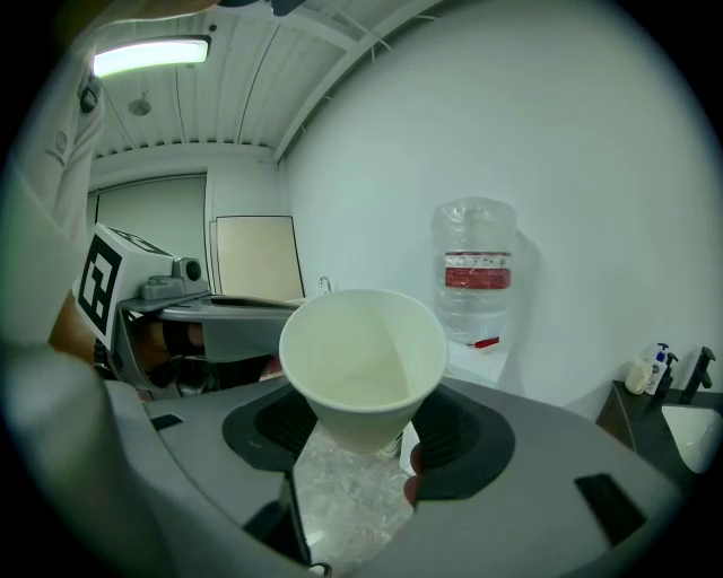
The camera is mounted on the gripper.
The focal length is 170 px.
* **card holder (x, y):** no card holder in this image
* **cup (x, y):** <364, 365>
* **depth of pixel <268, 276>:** 1.7 m
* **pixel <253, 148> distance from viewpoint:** 1.7 m
